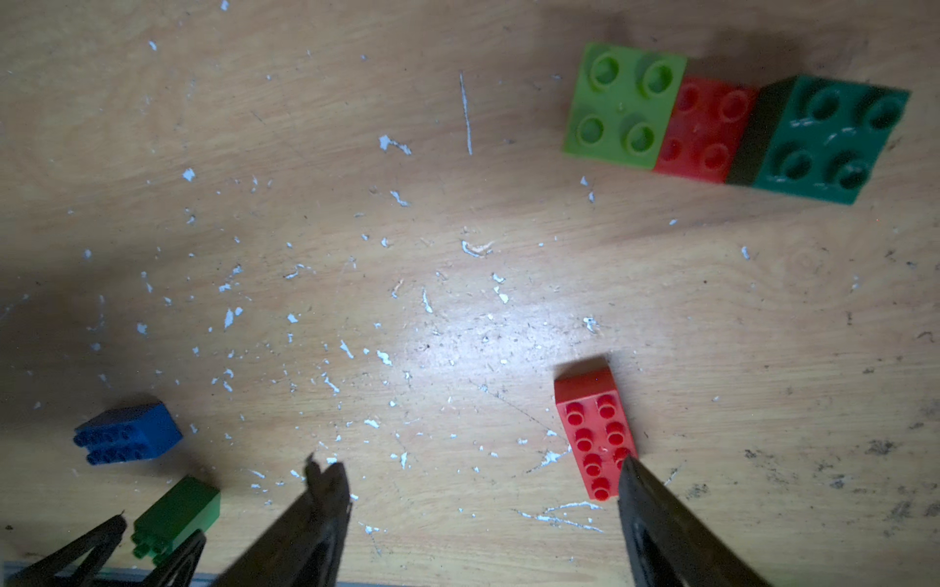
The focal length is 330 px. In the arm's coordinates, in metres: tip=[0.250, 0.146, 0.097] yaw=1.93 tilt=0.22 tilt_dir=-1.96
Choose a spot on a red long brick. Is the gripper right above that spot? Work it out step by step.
Red long brick: at (596, 432)
Where the gripper would land: (504, 335)
Offset right in the image ~ 0.049 m
Offset up in the image ~ -0.039 m
Image right, in the arm's axes = (cos(yaw), sin(yaw)) = (cos(1.93), sin(1.93)) = (-0.352, 0.936)
Image up, in the arm's axes = (-sin(yaw), cos(yaw)) = (-0.936, -0.352)
Move = offset right * image right + offset up * image up = 0.049 * (-0.352, 0.936) + (-0.039) * (-0.936, -0.352) = (0.019, 0.060) m
New position = tip + move = (0.250, 0.146) + (0.019, 0.060) = (0.269, 0.206) m
Distance to move = sqrt(0.019**2 + 0.060**2) = 0.063 m
Lined up (within 0.02 m)? 0.063 >= 0.02, so no
